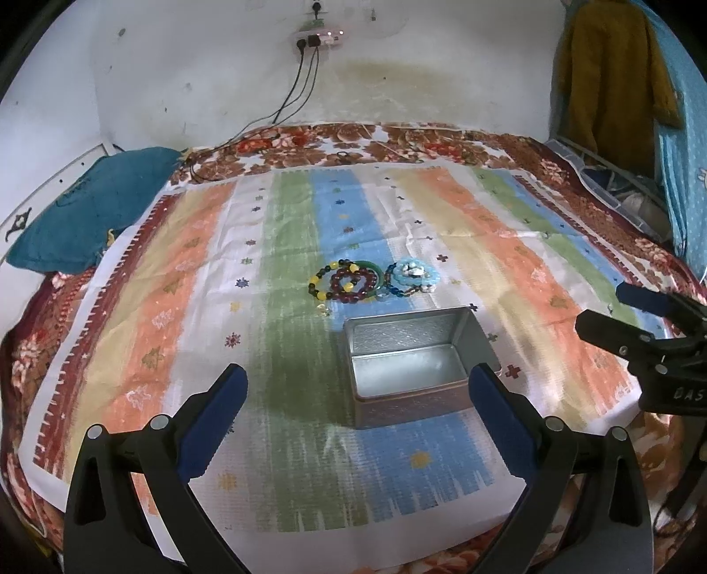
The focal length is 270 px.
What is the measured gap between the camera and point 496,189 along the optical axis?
714 millimetres

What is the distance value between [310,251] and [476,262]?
0.953ft

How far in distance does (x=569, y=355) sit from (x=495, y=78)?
119.1cm

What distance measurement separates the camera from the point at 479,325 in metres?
0.265

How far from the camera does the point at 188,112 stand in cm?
73.1

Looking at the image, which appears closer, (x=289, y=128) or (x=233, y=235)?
(x=233, y=235)

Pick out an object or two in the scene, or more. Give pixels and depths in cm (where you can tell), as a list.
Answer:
- wall socket (316, 39)
- open metal tin (410, 366): 30.3 cm
- teal pillow (92, 207)
- floral blanket (353, 141): 87.2 cm

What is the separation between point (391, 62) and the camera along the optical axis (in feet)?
2.488

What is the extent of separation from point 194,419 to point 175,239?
22.38 inches

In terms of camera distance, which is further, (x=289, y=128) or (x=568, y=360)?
(x=289, y=128)

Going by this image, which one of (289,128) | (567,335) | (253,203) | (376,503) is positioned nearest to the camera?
(376,503)

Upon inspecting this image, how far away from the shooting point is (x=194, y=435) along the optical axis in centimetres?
6.3

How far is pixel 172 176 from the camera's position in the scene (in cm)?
71.7

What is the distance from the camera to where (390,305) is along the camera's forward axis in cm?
37.8

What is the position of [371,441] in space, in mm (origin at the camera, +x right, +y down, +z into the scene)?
(13, 146, 236)

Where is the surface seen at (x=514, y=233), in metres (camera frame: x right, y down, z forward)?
(0.349, -0.130, 0.527)

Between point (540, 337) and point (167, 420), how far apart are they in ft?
1.374

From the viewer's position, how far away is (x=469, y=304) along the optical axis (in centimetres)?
37.0
